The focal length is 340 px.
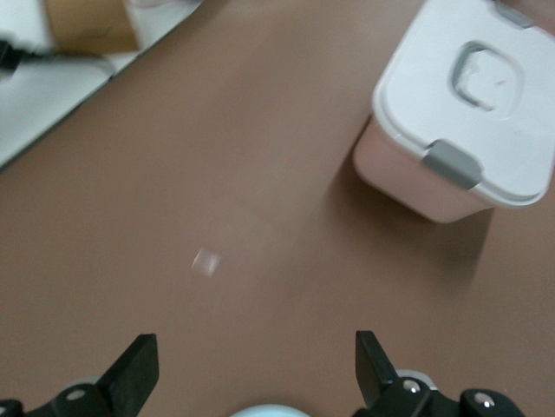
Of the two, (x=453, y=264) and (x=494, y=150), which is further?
(x=453, y=264)

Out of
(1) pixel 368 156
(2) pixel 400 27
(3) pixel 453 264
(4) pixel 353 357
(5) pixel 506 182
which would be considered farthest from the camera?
(2) pixel 400 27

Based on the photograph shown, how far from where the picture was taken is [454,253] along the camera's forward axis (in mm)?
509

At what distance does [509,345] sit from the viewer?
18.44 inches

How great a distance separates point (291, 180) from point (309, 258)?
120 millimetres

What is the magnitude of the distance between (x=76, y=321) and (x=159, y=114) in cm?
30.2

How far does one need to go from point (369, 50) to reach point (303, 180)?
1.061ft

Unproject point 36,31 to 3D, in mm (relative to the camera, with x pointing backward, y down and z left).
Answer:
(-486, -262, 354)

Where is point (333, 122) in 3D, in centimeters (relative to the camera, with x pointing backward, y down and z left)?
(-55.8, -14.8, -8.8)

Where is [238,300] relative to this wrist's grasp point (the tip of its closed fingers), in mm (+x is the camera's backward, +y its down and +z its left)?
(-261, 49, 42)

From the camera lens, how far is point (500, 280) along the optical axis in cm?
50.6

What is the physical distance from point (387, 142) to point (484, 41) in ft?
0.737

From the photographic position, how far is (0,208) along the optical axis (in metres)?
0.412

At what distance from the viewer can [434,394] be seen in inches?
4.00

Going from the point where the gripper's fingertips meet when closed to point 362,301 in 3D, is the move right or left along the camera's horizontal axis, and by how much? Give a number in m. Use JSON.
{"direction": "right", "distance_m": 0.121}

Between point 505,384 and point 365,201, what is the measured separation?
30.8 centimetres

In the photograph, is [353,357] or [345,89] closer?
[353,357]

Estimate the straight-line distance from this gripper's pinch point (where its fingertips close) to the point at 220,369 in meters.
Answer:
0.265

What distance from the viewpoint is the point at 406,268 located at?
1.589 ft

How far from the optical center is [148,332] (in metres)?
0.392

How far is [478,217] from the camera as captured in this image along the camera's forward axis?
540 millimetres

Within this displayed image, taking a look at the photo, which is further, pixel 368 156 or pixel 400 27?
pixel 400 27

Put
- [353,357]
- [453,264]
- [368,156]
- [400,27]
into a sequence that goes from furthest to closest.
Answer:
[400,27] → [453,264] → [368,156] → [353,357]

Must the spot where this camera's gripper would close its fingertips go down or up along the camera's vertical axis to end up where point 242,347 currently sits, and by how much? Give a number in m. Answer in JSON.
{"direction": "down", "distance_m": 0.101}

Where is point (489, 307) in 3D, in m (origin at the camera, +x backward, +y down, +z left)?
(-0.485, 0.139, -0.305)

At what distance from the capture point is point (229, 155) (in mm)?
499

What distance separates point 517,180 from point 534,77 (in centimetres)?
17.9
